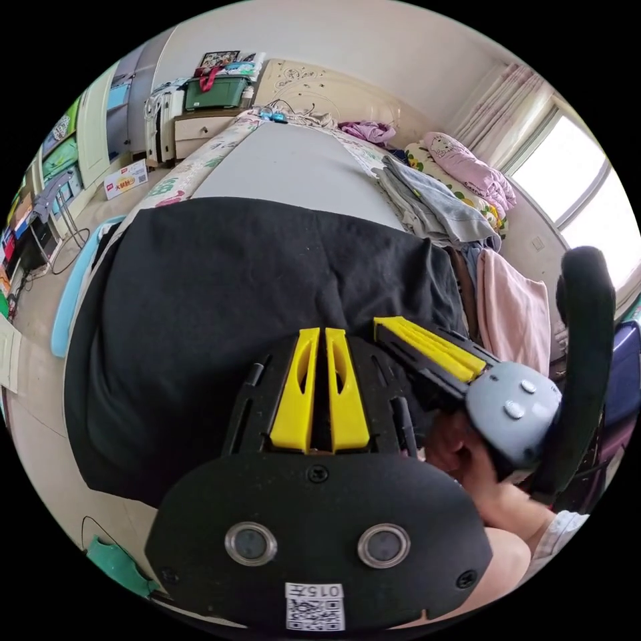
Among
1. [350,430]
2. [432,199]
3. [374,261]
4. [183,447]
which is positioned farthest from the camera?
[432,199]

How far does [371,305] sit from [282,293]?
0.101 m

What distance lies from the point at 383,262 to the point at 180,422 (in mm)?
298

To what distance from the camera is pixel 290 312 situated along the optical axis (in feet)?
0.565

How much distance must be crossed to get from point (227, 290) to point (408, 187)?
63.5cm

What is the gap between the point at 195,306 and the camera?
0.490ft

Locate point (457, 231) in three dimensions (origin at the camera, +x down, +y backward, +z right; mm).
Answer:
(-264, -402, 370)

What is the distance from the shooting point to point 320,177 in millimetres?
422

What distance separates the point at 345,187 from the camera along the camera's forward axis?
43.9 cm

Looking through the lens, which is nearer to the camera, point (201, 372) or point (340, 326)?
point (201, 372)

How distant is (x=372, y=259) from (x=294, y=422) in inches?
9.10

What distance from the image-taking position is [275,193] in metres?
0.319

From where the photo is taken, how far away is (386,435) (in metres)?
0.060

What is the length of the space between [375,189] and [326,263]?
51.6 cm

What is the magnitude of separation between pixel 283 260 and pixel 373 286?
112 millimetres

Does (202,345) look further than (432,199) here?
No

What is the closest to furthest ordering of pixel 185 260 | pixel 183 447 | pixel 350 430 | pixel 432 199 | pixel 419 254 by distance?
pixel 350 430 < pixel 183 447 < pixel 185 260 < pixel 419 254 < pixel 432 199

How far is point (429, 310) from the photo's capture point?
0.249m

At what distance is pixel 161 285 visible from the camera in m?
0.146

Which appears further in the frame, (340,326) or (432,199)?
(432,199)

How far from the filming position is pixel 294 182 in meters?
0.366

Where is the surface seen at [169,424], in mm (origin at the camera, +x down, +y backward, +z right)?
(77, -106, -121)

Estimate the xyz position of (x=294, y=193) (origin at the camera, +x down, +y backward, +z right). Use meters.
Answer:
(-0.286, -0.341, -0.063)
